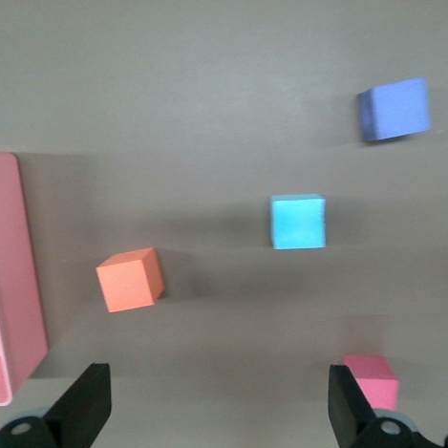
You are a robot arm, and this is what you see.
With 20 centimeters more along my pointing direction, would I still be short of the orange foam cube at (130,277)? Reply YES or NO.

YES

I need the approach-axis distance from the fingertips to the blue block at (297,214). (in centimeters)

roughly 28.5 centimeters

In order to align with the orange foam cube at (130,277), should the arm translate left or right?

left

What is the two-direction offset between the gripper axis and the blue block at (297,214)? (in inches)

2.9 inches right, then 2.4 inches up

